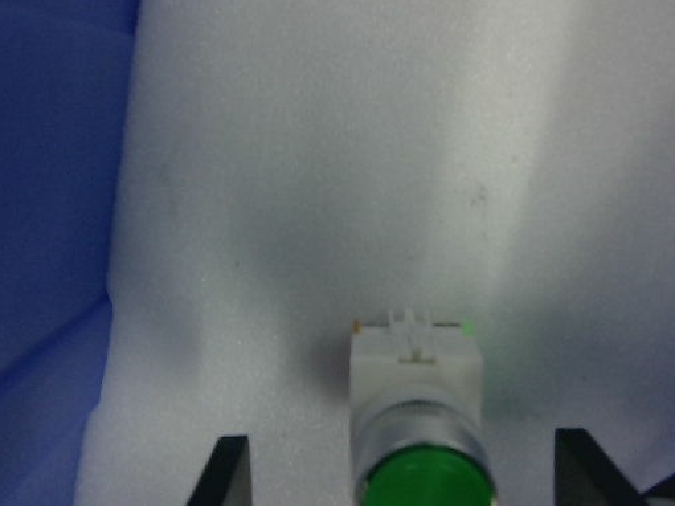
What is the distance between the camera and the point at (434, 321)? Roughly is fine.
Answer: 19 centimetres
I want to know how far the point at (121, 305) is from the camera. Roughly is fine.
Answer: 19 centimetres
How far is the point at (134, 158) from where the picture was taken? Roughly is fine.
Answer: 18 centimetres
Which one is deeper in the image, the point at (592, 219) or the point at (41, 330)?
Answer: the point at (592, 219)
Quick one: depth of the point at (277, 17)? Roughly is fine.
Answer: 17 centimetres
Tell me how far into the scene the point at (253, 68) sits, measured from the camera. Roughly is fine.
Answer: 17 centimetres
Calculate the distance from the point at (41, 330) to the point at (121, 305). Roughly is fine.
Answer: 4 centimetres
